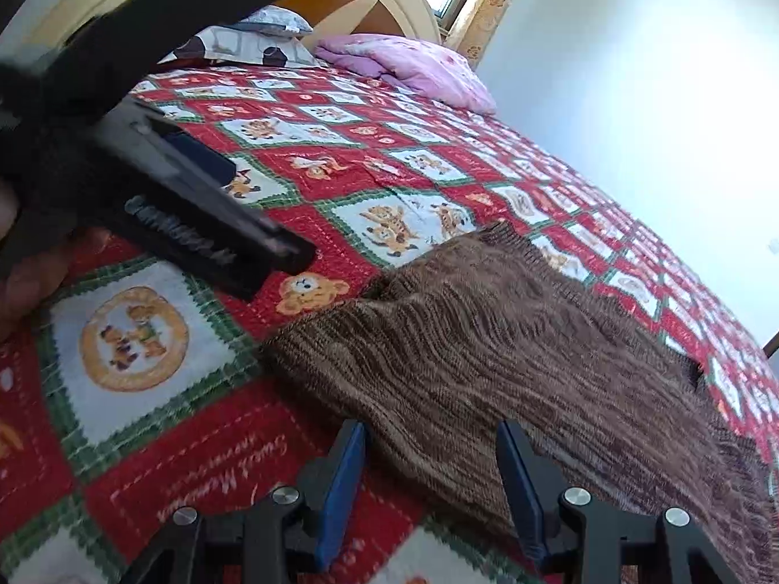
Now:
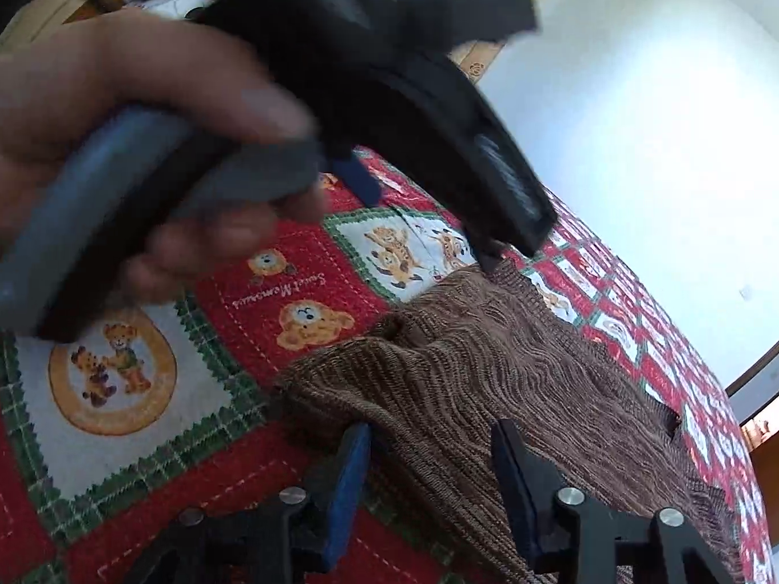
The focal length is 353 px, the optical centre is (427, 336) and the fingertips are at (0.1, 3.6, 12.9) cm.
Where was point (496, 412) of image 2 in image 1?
[482, 359]
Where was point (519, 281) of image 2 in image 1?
[517, 242]
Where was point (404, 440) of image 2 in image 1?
[383, 378]
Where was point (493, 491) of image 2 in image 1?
[484, 431]
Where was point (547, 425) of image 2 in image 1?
[543, 369]
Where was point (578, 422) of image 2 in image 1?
[581, 368]
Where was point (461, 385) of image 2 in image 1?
[442, 334]
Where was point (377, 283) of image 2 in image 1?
[373, 254]
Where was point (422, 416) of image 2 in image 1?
[405, 364]
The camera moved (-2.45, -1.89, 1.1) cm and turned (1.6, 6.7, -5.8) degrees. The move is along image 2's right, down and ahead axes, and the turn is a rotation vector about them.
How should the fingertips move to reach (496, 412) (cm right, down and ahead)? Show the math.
Match in image 1: (482, 359)
Lens distortion: small
Corrected for the turn = (482, 359) rotated by (-1.6, -6.7, 5.8) degrees = (437, 372)
Shift in x = 437 − 496 = -59 px
Pixels from centre = 437 − 427 = 10 px
Depth = (focal length × move right − pixels from centre × move ahead) / shift = (353 × (-2.45) − 10 × 1.1) / (-59) = (-864.85 − 11) / (-59) = -875.85 / (-59) = 14.8 cm
Right of the camera ≈ 3.0 cm
Down from the camera ≈ 3.3 cm
From the fingertips = (right, down, depth) − fingertips = (3.0, 3.3, 14.8) − (0.1, 3.6, 12.9) = (2.9, -0.3, 1.9) cm
Between the fingers? no
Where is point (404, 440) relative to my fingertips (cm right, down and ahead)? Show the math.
Match in image 1: (383, 378)
Lens distortion: small
Corrected for the turn = (383, 378) rotated by (-1.6, -6.7, 5.8) degrees = (335, 382)
Shift in x = 335 − 404 = -69 px
Pixels from centre = 335 − 427 = -92 px
Depth = (focal length × move right − pixels from centre × move ahead) / shift = (353 × (-2.45) − (-92) × 1.1) / (-69) = (-864.85 − (-101.2)) / (-69) = -763.65 / (-69) = 11.1 cm
Right of the camera ≈ -0.8 cm
Down from the camera ≈ 3.4 cm
From the fingertips = (right, down, depth) − fingertips = (-0.8, 3.4, 11.1) − (0.1, 3.6, 12.9) = (-0.9, -0.2, -1.8) cm
Between the fingers? yes
